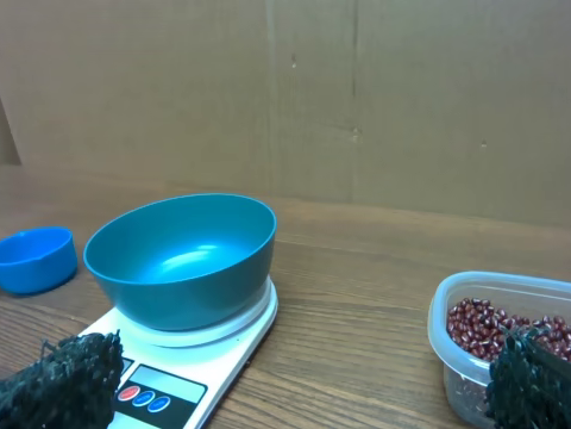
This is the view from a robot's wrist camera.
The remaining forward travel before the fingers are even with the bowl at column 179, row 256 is 290 mm.
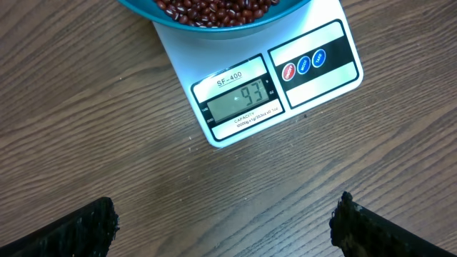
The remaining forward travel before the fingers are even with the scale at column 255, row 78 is 130 mm.
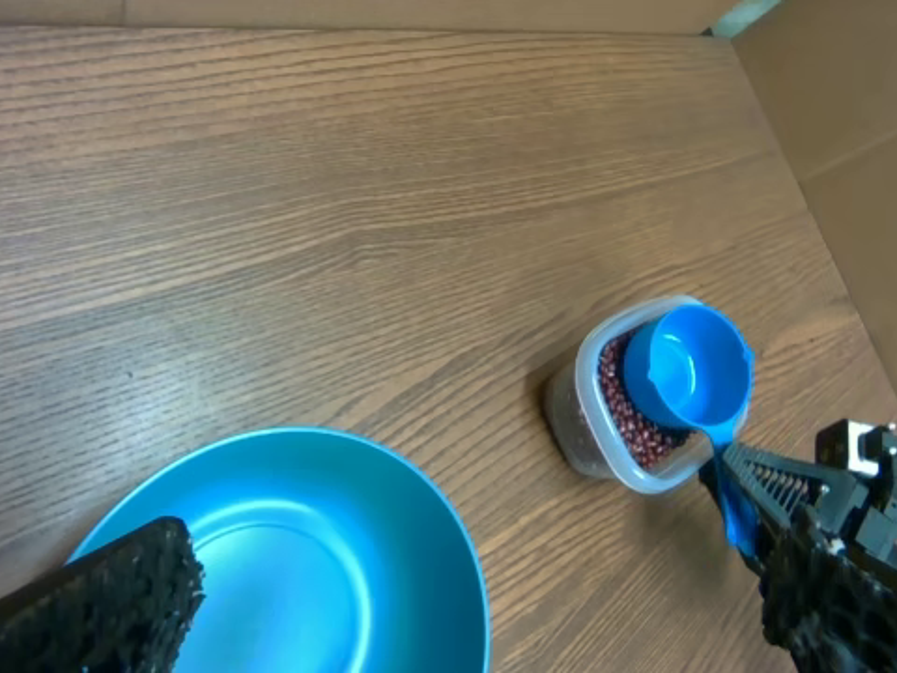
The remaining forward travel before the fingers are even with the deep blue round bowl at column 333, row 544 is 152 mm.
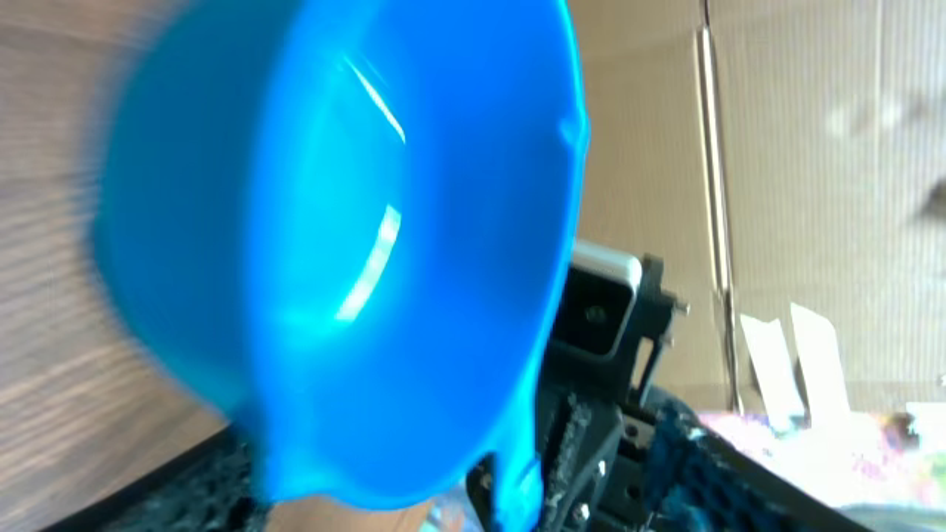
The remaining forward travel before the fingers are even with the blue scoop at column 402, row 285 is 37 mm.
